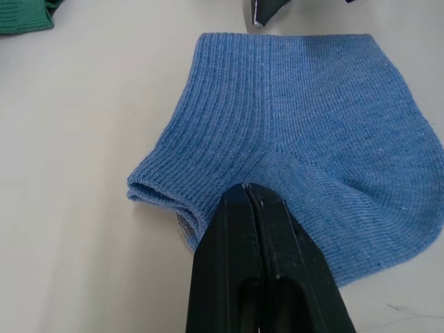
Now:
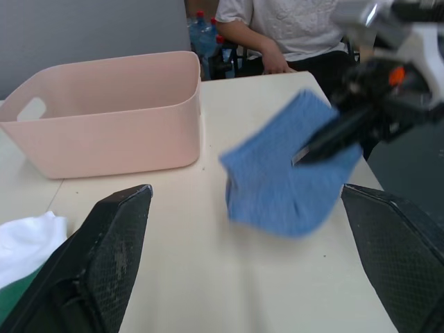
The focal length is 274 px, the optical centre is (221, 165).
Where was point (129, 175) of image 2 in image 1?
out of view
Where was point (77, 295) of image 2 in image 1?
on the gripper
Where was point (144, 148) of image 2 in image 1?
out of view
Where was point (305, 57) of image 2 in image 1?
out of view
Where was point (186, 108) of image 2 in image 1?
out of view
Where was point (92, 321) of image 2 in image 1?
on the gripper
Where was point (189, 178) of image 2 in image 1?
out of view
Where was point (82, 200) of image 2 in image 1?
out of view
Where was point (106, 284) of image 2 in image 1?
on the gripper
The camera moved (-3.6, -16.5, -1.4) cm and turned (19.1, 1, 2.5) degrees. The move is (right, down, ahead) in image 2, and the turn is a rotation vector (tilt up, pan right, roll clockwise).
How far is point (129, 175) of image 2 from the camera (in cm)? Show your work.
Match in image 1: out of view, so can't triangulate
Depth by eye ≈ 35.9 cm
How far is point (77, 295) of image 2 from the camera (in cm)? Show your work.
Match in image 1: it moves with the camera, so can't triangulate
Depth by eye ≈ 5.5 cm
